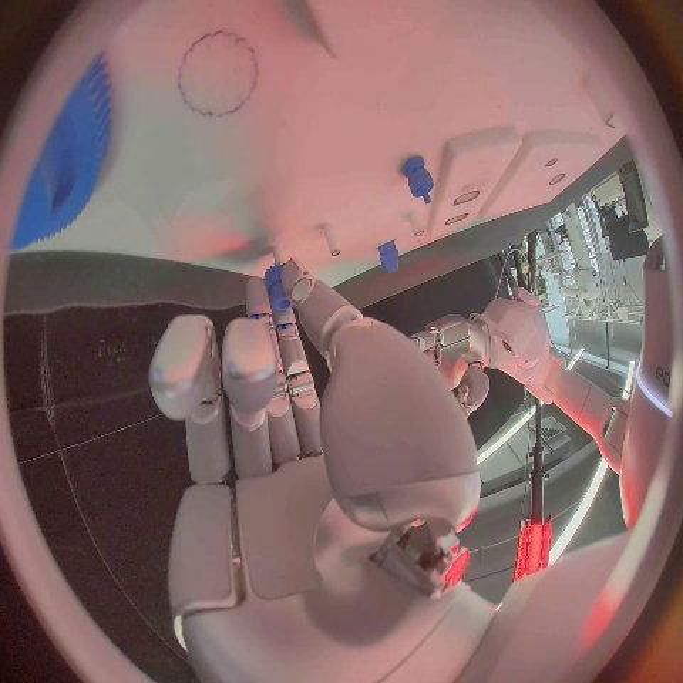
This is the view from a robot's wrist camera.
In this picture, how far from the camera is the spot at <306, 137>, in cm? 6.1cm
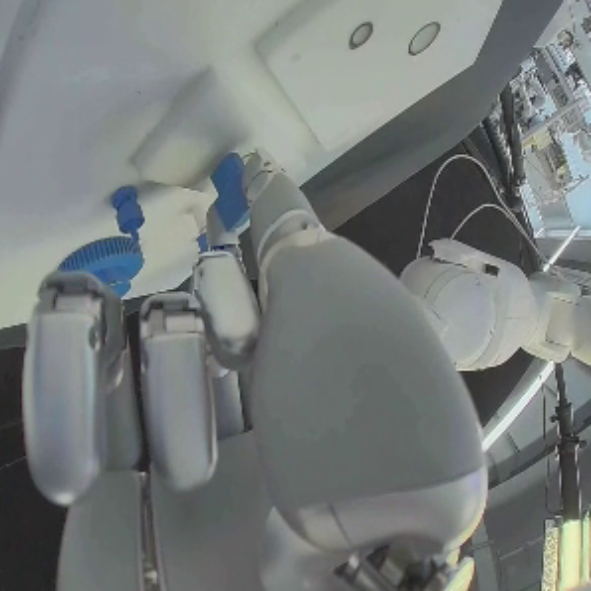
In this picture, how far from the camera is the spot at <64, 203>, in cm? 9.1cm
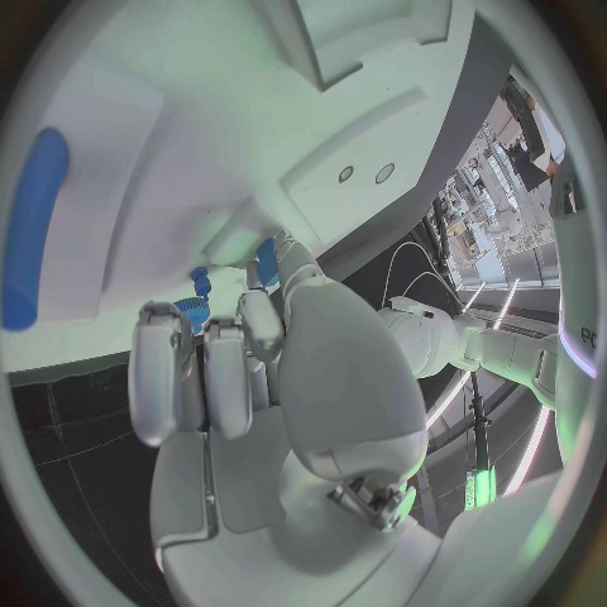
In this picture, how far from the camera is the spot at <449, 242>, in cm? 48.7cm
